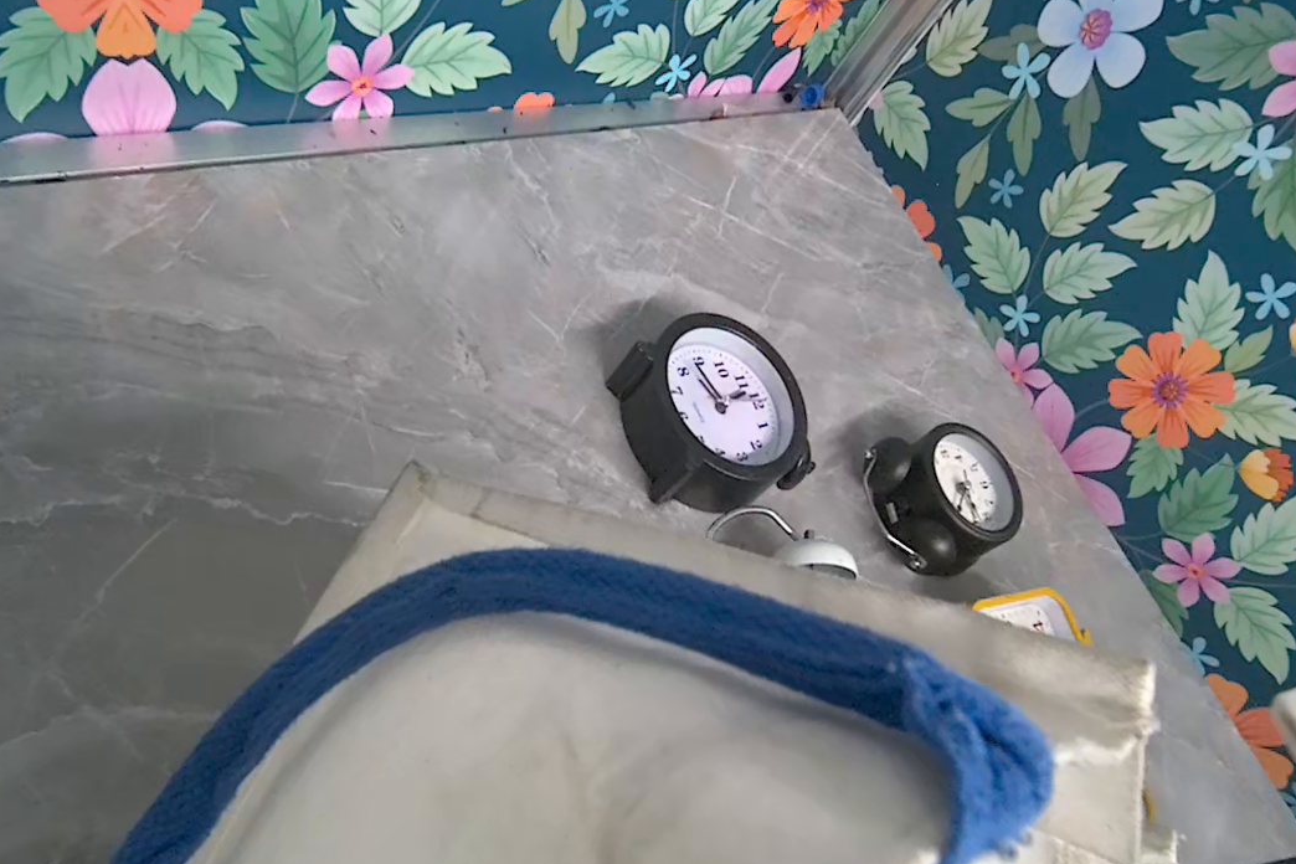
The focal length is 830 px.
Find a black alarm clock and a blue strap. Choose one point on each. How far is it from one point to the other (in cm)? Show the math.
Black alarm clock: at (705, 390), depth ≈ 47.5 cm
Blue strap: at (920, 695), depth ≈ 10.6 cm
Difference across the image ≈ 8.1 cm
Depth difference = 47.5 − 10.6 = 36.9 cm
Total distance = √(difference across the image² + depth difference²) = √(8.1² + 36.9²) = 37.8 cm
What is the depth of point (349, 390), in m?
0.41
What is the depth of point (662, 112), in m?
0.63
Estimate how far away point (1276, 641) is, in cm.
64.3
